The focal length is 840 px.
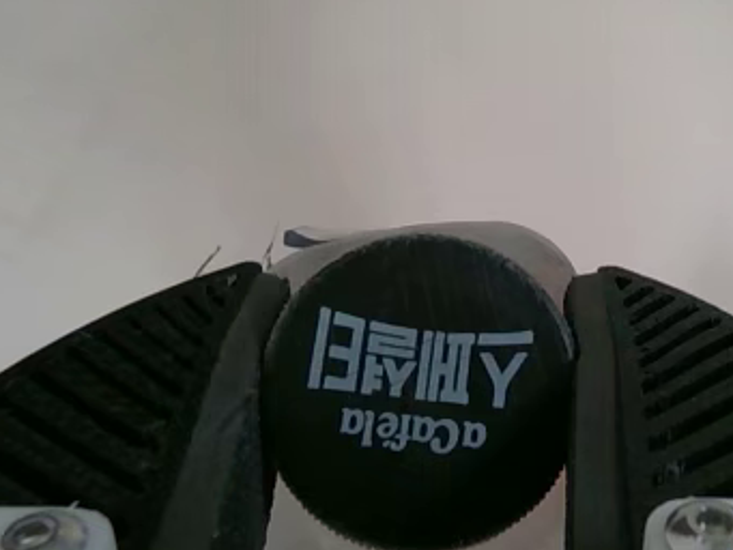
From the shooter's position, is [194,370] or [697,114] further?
[697,114]

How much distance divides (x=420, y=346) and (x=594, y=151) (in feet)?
0.940

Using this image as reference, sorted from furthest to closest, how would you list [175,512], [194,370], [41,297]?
[41,297], [194,370], [175,512]

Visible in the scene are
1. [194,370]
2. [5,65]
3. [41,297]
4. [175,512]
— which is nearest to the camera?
[175,512]

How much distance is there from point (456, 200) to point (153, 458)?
0.924 feet

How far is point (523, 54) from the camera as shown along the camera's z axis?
1.247ft

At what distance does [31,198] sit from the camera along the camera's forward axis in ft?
1.169

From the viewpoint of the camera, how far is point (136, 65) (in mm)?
374

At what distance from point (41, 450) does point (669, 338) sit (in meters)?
0.072

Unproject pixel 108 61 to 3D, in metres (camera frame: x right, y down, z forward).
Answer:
(-0.110, -0.093, 0.374)

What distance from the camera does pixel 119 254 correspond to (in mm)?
351

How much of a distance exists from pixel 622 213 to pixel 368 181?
4.42 inches

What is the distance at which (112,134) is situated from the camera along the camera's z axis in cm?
36.5

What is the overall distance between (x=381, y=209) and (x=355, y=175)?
1.9 centimetres

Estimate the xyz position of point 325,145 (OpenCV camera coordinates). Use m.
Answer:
(-0.017, -0.056, 0.366)

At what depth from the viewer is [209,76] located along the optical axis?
37.3 centimetres

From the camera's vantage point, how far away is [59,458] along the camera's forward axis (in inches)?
3.52

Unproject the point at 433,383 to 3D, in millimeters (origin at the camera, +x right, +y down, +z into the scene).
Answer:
(8, 13, 105)

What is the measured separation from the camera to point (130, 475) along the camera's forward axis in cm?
8.7

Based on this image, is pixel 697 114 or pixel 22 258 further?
pixel 697 114

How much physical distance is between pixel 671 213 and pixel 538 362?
0.283 metres

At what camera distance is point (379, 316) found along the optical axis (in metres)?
0.107

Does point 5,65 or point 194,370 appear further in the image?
point 5,65
